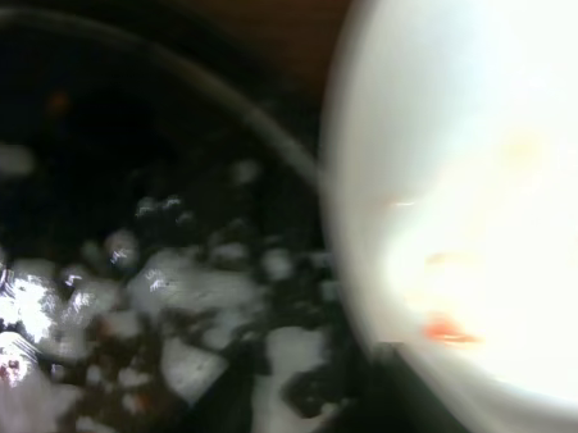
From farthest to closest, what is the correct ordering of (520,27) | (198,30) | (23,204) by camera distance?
1. (23,204)
2. (198,30)
3. (520,27)

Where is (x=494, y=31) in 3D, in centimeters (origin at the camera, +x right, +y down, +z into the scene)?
(6.2, -5.6, 12.0)

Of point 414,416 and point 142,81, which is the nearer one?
point 414,416

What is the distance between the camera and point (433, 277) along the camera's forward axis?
0.135 m

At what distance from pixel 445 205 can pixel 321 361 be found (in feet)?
0.231

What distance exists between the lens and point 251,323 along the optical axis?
0.502 ft

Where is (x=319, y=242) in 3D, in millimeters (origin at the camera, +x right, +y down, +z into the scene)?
(11, 9, 141)

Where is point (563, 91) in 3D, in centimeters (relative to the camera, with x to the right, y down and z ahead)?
(8.3, -3.8, 11.9)

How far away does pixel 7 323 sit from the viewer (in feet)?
0.587

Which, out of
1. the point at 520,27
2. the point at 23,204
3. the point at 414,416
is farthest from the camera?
the point at 23,204

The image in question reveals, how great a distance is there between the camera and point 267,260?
14.7 centimetres

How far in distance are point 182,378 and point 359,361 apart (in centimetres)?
6.9

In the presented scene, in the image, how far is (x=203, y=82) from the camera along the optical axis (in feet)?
0.461

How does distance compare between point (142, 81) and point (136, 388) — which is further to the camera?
point (136, 388)

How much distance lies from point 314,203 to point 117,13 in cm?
9.3

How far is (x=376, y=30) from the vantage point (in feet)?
0.417

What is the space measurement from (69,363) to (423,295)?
14.4 centimetres

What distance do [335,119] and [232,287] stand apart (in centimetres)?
6.9

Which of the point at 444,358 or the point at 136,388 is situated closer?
the point at 444,358

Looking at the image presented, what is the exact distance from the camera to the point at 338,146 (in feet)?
0.441

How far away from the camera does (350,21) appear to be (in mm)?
129

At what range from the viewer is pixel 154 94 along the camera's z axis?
5.71 inches

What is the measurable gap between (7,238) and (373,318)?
14.5 centimetres
